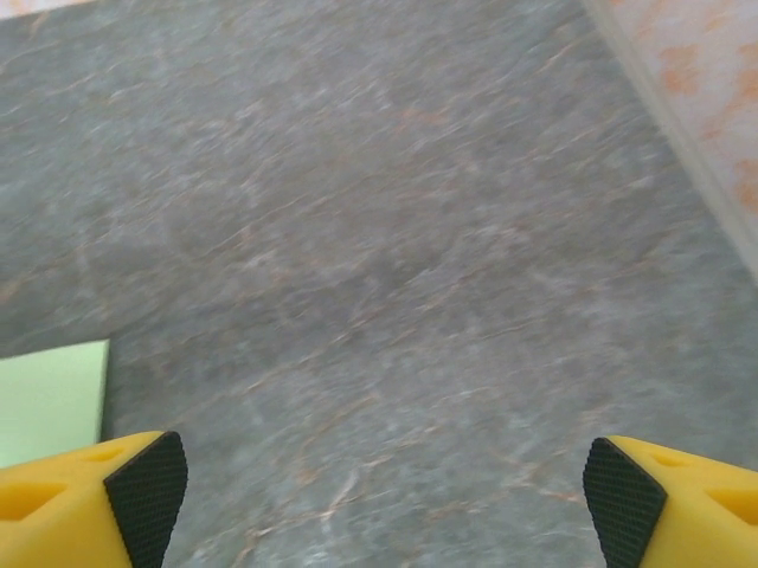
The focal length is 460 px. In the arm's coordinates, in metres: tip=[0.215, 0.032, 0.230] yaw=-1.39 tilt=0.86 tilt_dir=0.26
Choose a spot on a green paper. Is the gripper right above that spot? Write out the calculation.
Green paper: at (51, 389)
Where the gripper would land: (414, 470)
Gap right in the picture ≈ -0.261 m
Gap up in the picture ≈ 0.053 m
Picture right, in the arm's axes = (cos(yaw), sin(yaw)) = (cos(-1.39), sin(-1.39)) = (0.180, -0.984)
Picture up, in the arm's axes = (-sin(yaw), cos(yaw)) = (0.984, 0.180)
Move = gap right × picture right + gap up × picture up = -0.261 × (0.180, -0.984) + 0.053 × (0.984, 0.180) = (0.005, 0.266) m
New position = tip + move = (0.215, 0.032) + (0.005, 0.266) = (0.220, 0.298) m
Distance to move = √(0.005² + 0.266²) = 0.266 m
Lined up (within 0.02 m)? 0.266 ≥ 0.02, so no
